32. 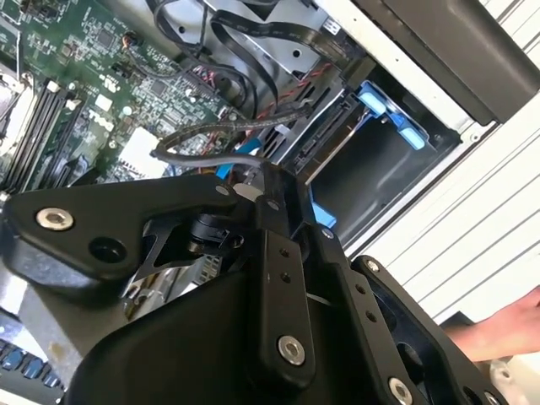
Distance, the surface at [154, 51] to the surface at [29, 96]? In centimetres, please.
13.5 cm
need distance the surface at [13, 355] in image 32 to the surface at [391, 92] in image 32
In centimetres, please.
40.4 cm
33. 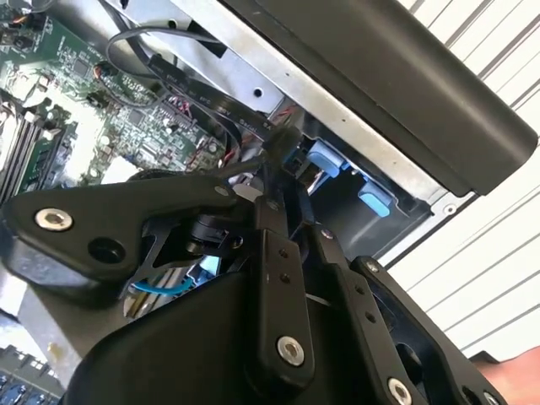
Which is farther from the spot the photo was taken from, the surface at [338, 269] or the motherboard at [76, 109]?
the motherboard at [76, 109]
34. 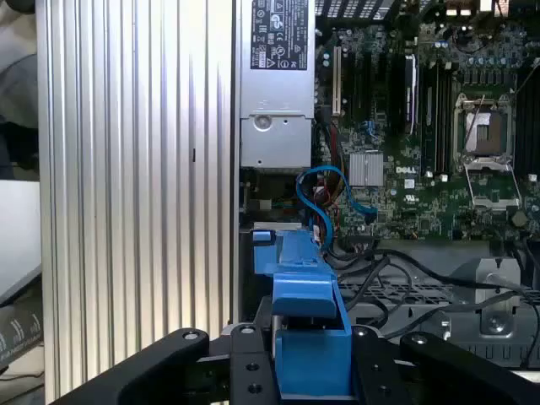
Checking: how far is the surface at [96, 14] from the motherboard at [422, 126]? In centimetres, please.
46.1 cm
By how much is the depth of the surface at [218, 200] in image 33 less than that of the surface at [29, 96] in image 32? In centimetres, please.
21.4 cm
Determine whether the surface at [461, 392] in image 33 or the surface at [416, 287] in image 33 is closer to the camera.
the surface at [461, 392] in image 33
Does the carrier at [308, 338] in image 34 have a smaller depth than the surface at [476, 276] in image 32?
yes
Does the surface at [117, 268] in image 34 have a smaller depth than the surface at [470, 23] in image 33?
no
